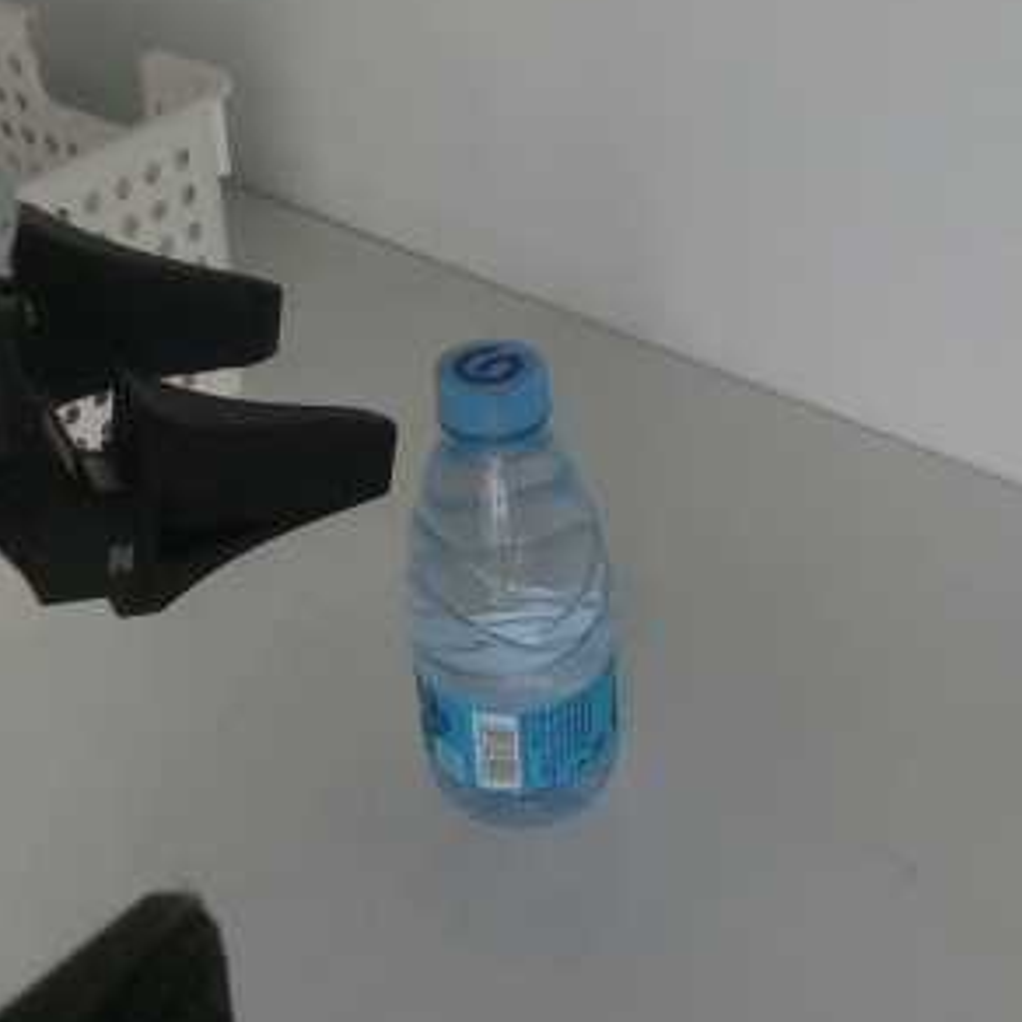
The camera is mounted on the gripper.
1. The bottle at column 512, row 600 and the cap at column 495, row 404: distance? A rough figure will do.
~61 mm.
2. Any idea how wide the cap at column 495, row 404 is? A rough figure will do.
~31 mm.
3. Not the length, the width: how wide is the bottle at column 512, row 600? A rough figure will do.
~61 mm.
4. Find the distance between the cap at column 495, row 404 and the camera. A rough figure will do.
~432 mm.
